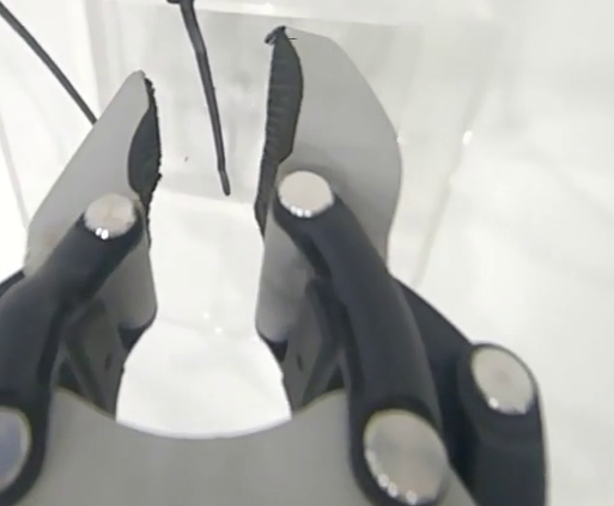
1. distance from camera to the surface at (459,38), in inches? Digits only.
4.8
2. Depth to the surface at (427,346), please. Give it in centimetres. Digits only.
8.2
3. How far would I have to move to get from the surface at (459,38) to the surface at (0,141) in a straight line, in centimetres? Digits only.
14.1
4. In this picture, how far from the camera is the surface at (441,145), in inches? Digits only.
5.7
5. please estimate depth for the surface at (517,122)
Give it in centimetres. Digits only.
13.7
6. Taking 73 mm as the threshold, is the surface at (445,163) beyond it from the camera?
Yes.
